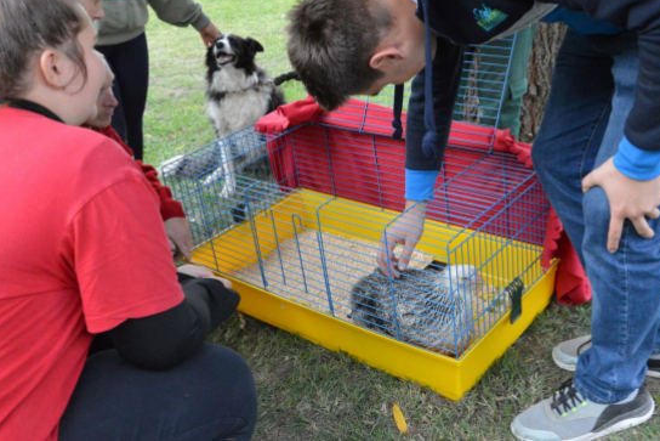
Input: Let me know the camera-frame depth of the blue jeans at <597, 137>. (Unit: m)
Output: 1.76 meters
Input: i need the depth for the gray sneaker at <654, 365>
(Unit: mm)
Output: 1952 millimeters
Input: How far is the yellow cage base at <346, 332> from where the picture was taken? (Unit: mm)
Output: 2060 millimeters
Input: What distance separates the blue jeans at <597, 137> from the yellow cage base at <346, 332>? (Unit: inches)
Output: 30 inches
